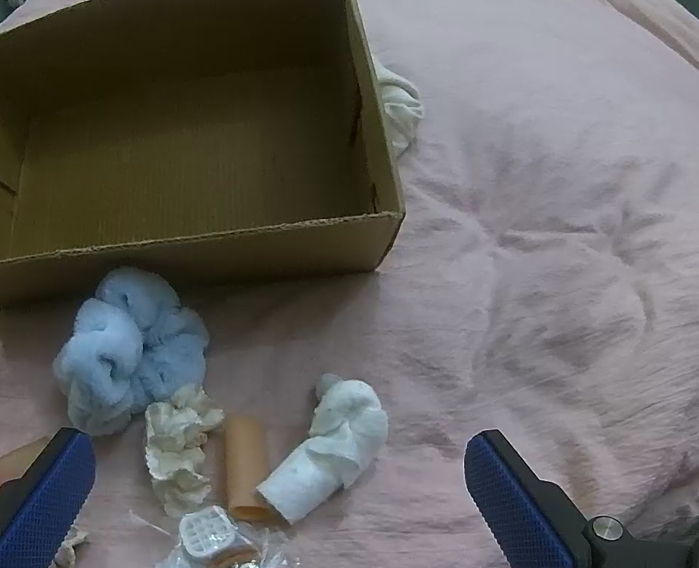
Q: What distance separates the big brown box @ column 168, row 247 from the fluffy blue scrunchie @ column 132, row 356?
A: Close to 5.2cm.
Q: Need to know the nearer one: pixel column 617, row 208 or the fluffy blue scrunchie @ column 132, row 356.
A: Should be the fluffy blue scrunchie @ column 132, row 356.
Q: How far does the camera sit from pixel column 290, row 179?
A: The depth is 30.0cm.
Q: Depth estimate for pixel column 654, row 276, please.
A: Pixel column 654, row 276 sits about 24.9cm away.
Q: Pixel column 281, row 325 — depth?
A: Pixel column 281, row 325 sits about 24.5cm away.
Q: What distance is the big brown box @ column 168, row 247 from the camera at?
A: Depth: 18.9cm.
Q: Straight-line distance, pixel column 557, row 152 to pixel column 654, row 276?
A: roughly 13.9cm
